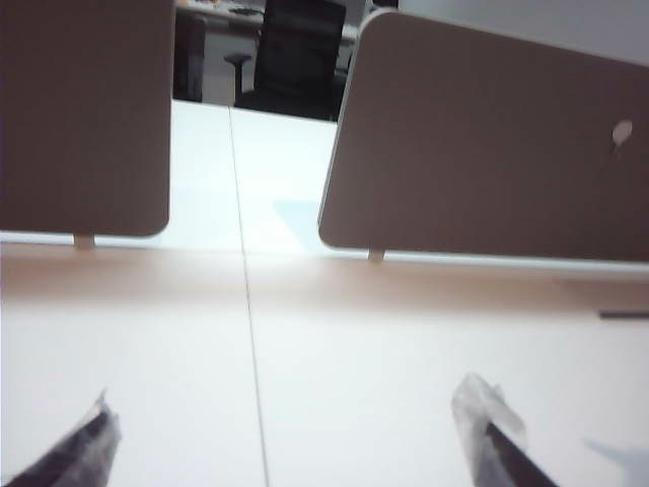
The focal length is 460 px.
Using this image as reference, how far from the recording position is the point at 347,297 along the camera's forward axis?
61.1 cm

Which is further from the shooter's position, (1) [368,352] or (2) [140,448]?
(1) [368,352]

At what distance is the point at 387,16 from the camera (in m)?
0.506

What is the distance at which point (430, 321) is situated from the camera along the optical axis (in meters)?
0.601

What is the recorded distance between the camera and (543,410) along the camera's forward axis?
501 mm

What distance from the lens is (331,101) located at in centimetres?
286.6

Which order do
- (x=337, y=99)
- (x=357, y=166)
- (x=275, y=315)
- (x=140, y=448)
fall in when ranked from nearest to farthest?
(x=140, y=448) → (x=275, y=315) → (x=357, y=166) → (x=337, y=99)

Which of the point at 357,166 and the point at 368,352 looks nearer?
the point at 368,352

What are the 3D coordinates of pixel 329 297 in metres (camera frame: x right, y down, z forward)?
(-0.005, 0.070, 0.603)

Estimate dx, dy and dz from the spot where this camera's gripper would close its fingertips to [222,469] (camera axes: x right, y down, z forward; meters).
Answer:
(-0.081, 0.145, 0.282)

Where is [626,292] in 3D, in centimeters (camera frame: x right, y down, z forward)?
(48.6, 8.0, 76.8)

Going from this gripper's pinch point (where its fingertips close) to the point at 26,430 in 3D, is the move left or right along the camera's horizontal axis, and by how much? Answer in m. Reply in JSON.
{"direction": "left", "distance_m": 0.238}

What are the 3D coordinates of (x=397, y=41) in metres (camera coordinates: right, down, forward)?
(0.072, -0.230, 0.522)

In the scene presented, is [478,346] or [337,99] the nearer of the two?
[478,346]

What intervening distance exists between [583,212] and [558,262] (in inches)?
4.82

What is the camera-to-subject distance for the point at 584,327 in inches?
25.86

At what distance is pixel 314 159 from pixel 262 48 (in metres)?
2.007

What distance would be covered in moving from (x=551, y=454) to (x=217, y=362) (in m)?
0.343

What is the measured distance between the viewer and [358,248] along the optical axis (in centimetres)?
67.5

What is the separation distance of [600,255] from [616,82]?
30.5 cm

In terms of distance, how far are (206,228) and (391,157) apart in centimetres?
29.6

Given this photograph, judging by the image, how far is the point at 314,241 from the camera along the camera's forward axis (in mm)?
719

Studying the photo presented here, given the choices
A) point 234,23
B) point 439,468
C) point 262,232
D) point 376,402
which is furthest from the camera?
point 234,23

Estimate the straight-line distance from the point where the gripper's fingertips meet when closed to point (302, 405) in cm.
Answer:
37.1

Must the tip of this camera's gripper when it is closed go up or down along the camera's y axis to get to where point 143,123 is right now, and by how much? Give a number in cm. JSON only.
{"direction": "up", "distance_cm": 17.3}

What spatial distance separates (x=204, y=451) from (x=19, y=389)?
17.4 centimetres

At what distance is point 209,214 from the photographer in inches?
28.74
